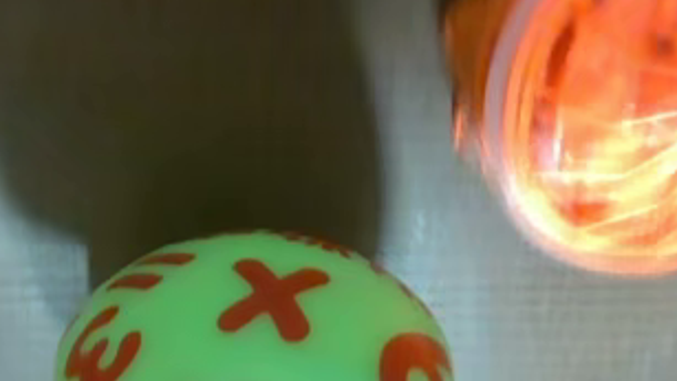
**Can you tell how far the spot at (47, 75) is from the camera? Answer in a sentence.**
The distance between the lens and the spot at (47, 75) is 98 mm.

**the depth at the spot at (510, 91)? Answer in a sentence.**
The distance between the lens and the spot at (510, 91) is 87 mm.

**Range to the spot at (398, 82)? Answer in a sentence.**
The spot at (398, 82) has a depth from the camera of 111 mm.

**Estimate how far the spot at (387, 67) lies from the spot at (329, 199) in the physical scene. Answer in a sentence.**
A straight line from the spot at (329, 199) to the spot at (387, 67) would be 23 mm long.

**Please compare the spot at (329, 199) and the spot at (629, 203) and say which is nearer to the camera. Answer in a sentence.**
Between the spot at (329, 199) and the spot at (629, 203), the one more in the foreground is the spot at (629, 203).

